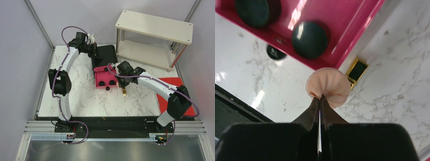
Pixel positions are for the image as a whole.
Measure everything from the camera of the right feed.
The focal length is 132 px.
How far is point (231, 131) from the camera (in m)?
0.03
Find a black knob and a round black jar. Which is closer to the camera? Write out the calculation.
Black knob: at (276, 52), depth ≈ 17.7 cm
Round black jar: at (309, 39), depth ≈ 15.7 cm
Compare the depths: 15.7 < 17.7
Closer: round black jar
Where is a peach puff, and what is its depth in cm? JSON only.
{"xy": [328, 87], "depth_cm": 14.0}
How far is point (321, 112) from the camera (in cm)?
9.8
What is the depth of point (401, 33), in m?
0.22
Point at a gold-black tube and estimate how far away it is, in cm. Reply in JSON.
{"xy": [358, 71], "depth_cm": 23.1}
